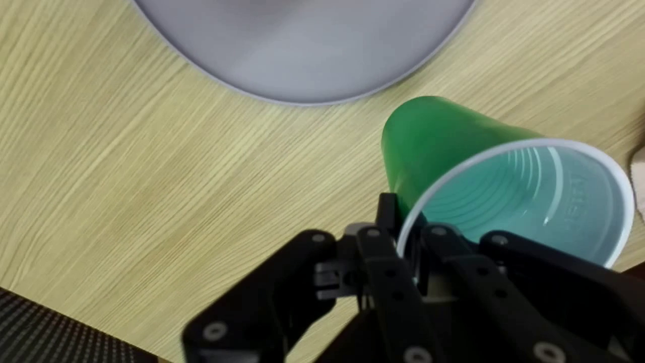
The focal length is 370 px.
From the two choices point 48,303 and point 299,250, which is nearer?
point 299,250

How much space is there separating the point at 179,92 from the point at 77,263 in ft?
0.891

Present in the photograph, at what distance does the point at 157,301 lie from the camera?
47.3 cm

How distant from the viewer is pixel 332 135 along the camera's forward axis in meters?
0.335

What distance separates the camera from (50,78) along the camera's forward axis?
12.32 inches

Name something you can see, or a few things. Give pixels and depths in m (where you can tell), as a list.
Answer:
- green cup (439,133)
- plate (312,70): 0.301 m

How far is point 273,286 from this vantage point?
0.100 meters

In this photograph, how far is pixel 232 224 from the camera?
39.9 cm

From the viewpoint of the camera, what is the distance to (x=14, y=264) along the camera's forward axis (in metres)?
0.441

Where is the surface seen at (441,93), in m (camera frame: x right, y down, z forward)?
(0.098, -0.074, 0.311)

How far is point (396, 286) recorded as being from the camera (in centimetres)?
9.3

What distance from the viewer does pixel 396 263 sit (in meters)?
0.103

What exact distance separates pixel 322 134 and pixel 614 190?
0.744ft

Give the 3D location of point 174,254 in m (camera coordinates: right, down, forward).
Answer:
(-0.174, 0.084, 0.427)

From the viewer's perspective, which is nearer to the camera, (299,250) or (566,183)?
(299,250)

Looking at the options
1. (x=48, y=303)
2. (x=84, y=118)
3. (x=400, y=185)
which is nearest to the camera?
(x=400, y=185)

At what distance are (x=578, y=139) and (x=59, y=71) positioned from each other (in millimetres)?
450

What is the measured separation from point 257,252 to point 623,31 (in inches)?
15.16
